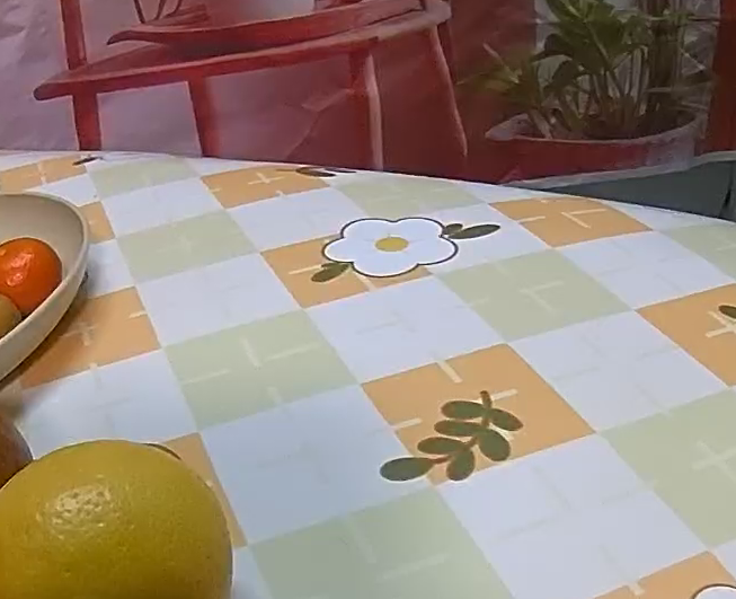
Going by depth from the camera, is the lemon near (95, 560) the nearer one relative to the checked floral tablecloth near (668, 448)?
yes
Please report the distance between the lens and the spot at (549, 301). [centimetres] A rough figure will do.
approximately 32 centimetres
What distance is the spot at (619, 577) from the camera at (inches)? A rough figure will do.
approximately 8 inches
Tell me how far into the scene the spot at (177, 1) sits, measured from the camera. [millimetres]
approximately 845 millimetres
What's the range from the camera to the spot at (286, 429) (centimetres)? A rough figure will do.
approximately 26 centimetres
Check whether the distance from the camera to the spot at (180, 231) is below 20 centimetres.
no
